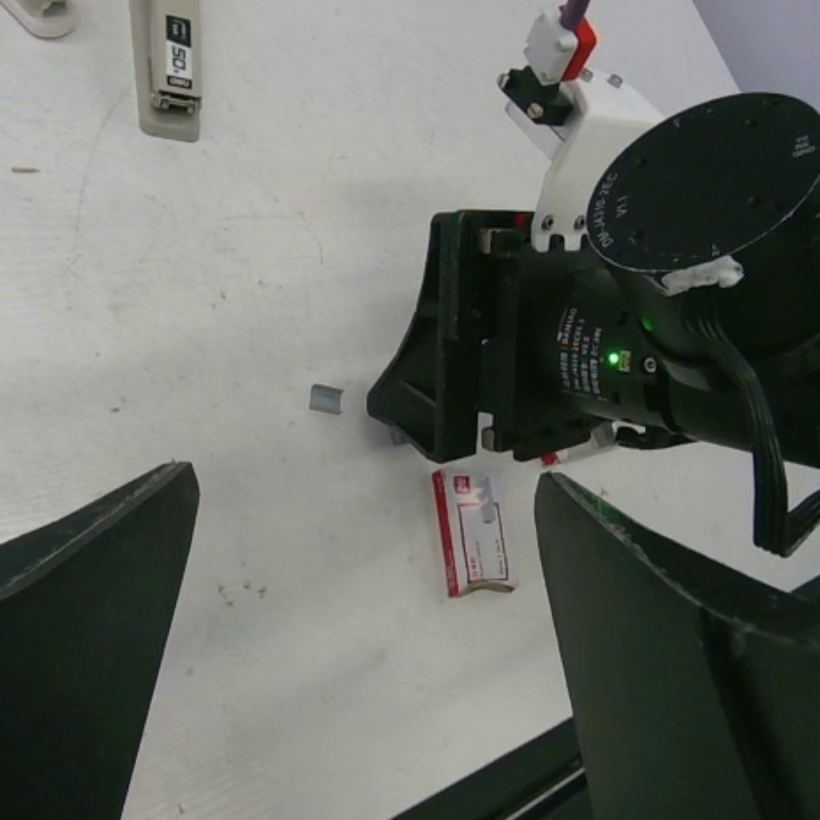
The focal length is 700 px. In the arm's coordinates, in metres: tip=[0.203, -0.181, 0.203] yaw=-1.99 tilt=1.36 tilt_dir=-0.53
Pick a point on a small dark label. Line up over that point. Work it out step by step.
Small dark label: at (175, 25)
Where the gripper would land: (179, 606)
Error right in the picture ≈ -0.053 m
Error up in the picture ≈ 0.286 m
Picture right, in the arm's axes = (cos(yaw), sin(yaw)) = (cos(-1.99), sin(-1.99)) = (-0.407, -0.913)
Picture up, in the arm's axes = (-sin(yaw), cos(yaw)) = (0.913, -0.407)
Move = error right · picture right + error up · picture up = -0.053 · (-0.407, -0.913) + 0.286 · (0.913, -0.407) = (0.283, -0.068) m
Target = tip + move = (0.203, -0.181) + (0.283, -0.068) = (0.486, -0.249) m
Distance to move = √(0.283² + (-0.068)²) = 0.291 m
Lined up to begin with (within 0.02 m)? 0.291 ≥ 0.02, so no
